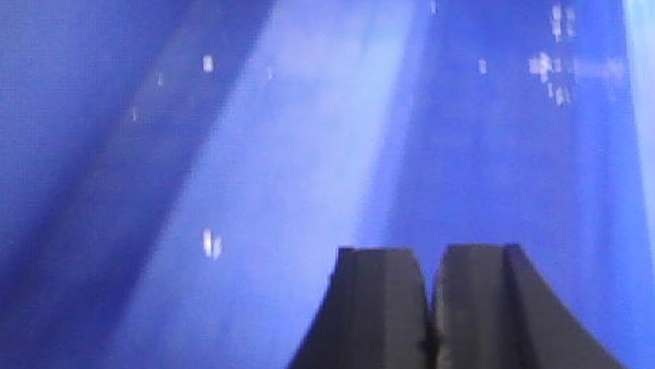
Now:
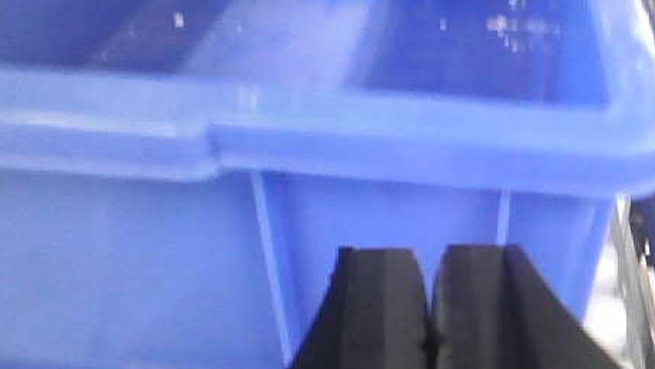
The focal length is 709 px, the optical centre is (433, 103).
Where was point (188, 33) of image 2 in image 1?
[218, 81]
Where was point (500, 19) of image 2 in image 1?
[544, 58]
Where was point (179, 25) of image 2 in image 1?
[209, 69]
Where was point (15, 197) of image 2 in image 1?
out of view
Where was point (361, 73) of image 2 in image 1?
[398, 137]
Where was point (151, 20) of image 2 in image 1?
[179, 63]
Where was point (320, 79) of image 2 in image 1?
[355, 145]
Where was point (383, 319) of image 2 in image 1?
on the gripper
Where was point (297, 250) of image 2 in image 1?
out of view
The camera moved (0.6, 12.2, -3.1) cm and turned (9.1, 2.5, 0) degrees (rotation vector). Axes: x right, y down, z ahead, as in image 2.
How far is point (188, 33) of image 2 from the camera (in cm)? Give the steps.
In image 1: (218, 81)
Lens distortion: small
Corrected for the turn = (218, 81) rotated by (-9.1, -2.5, 0) degrees = (182, 195)
Disparity in y = 195 − 33 = 162 px
Pixels from centre = 195 − 103 = 92 px
Depth = (focal length × move down − pixels from centre × move ahead) / disparity = (709 × 12.2 − 92 × (-3.1)) / 162 = (8649.8 − (-285.2)) / 162 = 8935 / 162 = 55.2 cm
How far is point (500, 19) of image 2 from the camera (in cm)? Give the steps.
In image 1: (544, 58)
Lens distortion: small
Corrected for the turn = (544, 58) rotated by (-9.1, -2.5, 0) degrees = (513, 171)
Disparity in y = 171 − 19 = 152 px
Pixels from centre = 171 − 103 = 68 px
Depth = (focal length × move down − pixels from centre × move ahead) / disparity = (709 × 12.2 − 68 × (-3.1)) / 152 = (8649.8 − (-210.8)) / 152 = 8860.6 / 152 = 58.3 cm
